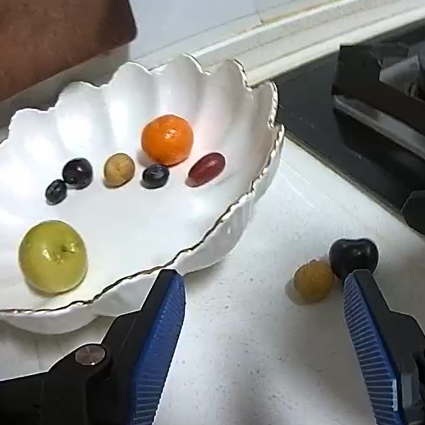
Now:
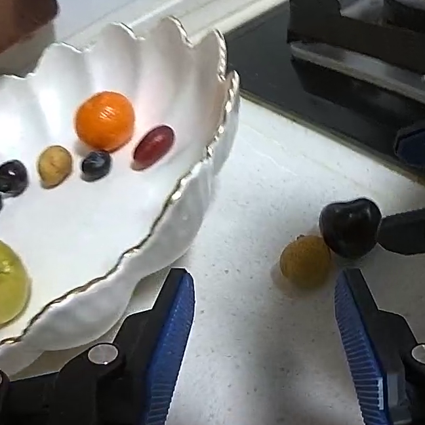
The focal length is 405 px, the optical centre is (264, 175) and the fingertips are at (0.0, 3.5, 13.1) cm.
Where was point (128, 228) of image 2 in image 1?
[179, 233]
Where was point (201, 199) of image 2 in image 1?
[242, 220]
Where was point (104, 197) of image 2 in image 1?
[159, 203]
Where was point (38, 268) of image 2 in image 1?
[96, 253]
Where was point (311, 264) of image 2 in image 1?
[317, 284]
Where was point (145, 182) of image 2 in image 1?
[196, 198]
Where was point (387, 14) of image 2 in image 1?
[421, 81]
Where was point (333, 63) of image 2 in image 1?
[367, 119]
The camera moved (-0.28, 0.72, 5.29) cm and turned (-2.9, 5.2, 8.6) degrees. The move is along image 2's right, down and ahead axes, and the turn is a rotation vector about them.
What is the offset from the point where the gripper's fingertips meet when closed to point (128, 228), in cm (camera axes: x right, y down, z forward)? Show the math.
Match in image 1: (179, 233)
Lens distortion: too large to triangulate
Estimated depth ≈ 22.0 cm
Right of the camera ≈ -7.7 cm
Down from the camera ≈ 3.0 cm
From the fingertips = (right, down, depth) − fingertips = (-7.7, 3.0, 22.0) − (0.0, 3.5, 13.1) = (-7.7, -0.5, 8.9) cm
Would closing now pinch that exact spot? no
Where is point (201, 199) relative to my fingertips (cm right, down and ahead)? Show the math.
Match in image 1: (242, 220)
Lens distortion: small
Corrected for the turn = (242, 220) rotated by (2.9, -5.2, -8.6) degrees = (211, 205)
Shift in x = 211 − 201 = 10 px
Pixels from centre = 211 − 264 = -53 px
Depth = (focal length × move right − pixels from centre × move ahead) ÷ shift = (405 × (-0.28) − (-53) × 5.29) ÷ 10 = (-113.4 − (-280.37)) ÷ 10 = 166.97 ÷ 10 = 16.7 cm
Right of the camera = (x − centre x) × depth ÷ focal length = (201 − 264) × 16.7 ÷ 405 = -2.6 cm
Down from the camera = (y − centre y) × depth ÷ focal length = (199 − 175) × 16.7 ÷ 405 = 1.0 cm
From the fingertips = (right, down, depth) − fingertips = (-2.6, 1.0, 16.7) − (0.0, 3.5, 13.1) = (-2.6, -2.5, 3.6) cm
Would closing now pinch that exact spot? no
